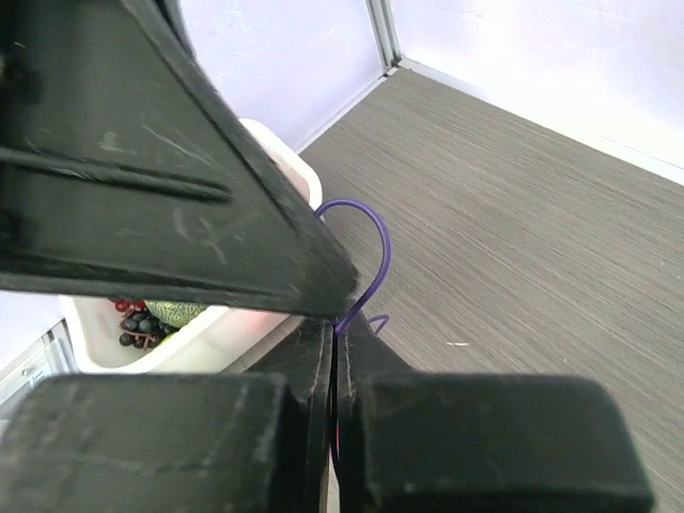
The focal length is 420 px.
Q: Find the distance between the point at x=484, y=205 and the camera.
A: 568 mm
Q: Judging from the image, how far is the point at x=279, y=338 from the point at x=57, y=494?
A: 542 mm
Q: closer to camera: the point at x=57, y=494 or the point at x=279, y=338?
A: The point at x=57, y=494
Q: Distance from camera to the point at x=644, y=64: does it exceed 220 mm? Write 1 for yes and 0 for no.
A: 1
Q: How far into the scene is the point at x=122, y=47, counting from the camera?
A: 82 mm
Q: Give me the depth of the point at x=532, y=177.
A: 566 mm
